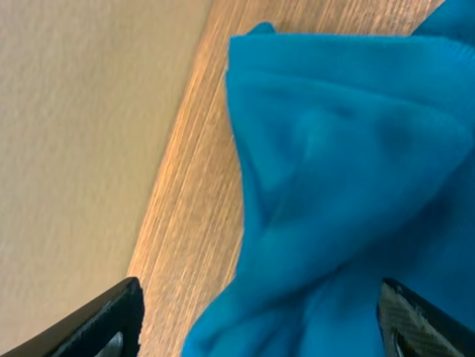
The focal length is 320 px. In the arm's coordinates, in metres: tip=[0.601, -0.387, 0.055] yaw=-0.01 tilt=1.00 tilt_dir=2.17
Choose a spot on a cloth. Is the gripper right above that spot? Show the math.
Cloth: pixel (408, 154)
Spot straight below the gripper: (341, 290)
Gap right in the picture ≈ 0.038 m
Gap up in the picture ≈ 0.045 m
Picture right, in the arm's axes = (cos(yaw), sin(yaw)) = (cos(-0.01), sin(-0.01)) = (1.000, -0.010)
Picture up, in the arm's axes = (-sin(yaw), cos(yaw)) = (0.010, 1.000)
Move = gap right × picture right + gap up × picture up = 0.038 × (1.000, -0.010) + 0.045 × (0.010, 1.000) = (0.038, 0.045) m
Target = tip + move = (0.601, -0.387) + (0.038, 0.045) = (0.639, -0.342) m
Distance to move = √(0.038² + 0.045²) = 0.059 m
Lined up (within 0.02 m)? 0.059 ≥ 0.02, so no
